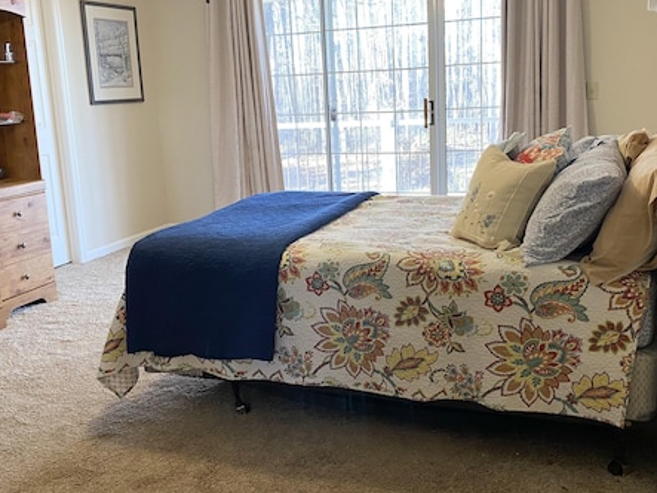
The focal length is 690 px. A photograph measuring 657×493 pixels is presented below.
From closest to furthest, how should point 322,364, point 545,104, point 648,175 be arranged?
point 648,175 → point 322,364 → point 545,104

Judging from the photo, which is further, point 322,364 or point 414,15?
point 414,15

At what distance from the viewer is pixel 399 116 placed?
535 centimetres

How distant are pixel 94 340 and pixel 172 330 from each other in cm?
125

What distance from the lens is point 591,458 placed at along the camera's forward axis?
2.29 meters

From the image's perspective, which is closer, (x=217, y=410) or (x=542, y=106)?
(x=217, y=410)

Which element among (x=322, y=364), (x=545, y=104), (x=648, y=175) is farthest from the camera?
(x=545, y=104)

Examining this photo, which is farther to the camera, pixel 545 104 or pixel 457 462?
pixel 545 104

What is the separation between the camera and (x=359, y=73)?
5.38m

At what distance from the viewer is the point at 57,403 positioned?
2955mm

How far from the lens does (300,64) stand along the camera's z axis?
5.52m

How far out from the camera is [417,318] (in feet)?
7.64

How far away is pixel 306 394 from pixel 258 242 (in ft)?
2.28

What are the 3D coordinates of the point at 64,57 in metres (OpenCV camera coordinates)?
(-1.92, -1.38, 5.06)

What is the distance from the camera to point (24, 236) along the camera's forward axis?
164 inches

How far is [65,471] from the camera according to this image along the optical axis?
2.42 meters

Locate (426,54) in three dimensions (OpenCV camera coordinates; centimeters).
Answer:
(74, -145, 515)

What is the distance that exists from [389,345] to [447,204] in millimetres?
1110

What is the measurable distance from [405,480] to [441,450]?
22 centimetres

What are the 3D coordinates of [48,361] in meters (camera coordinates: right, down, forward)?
(-1.36, 0.55, 3.42)

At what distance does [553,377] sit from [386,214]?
4.00ft

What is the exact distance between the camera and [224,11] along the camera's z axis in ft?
17.8

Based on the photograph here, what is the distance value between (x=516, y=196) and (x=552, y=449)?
2.85ft
